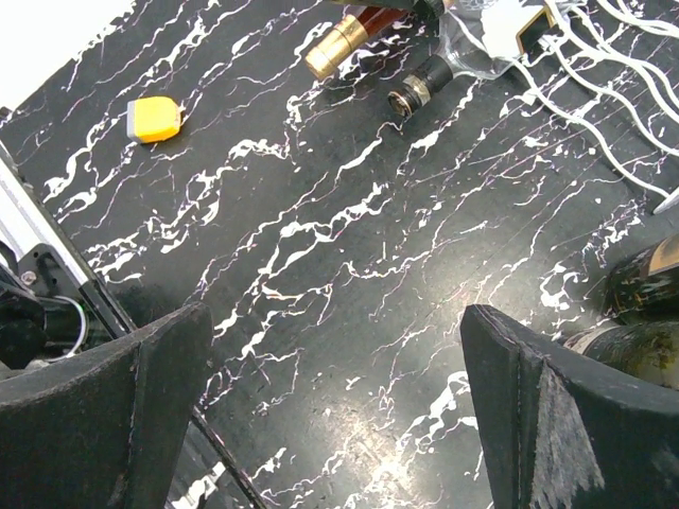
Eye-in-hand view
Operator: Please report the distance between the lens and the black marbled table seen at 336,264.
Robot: 450 millimetres.
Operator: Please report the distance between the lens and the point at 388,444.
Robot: 408 millimetres.
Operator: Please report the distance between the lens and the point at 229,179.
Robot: 491 millimetres.
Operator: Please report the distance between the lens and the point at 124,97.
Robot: 538 millimetres.
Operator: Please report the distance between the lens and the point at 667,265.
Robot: 286 millimetres.
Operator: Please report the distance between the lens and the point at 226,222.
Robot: 482 millimetres.
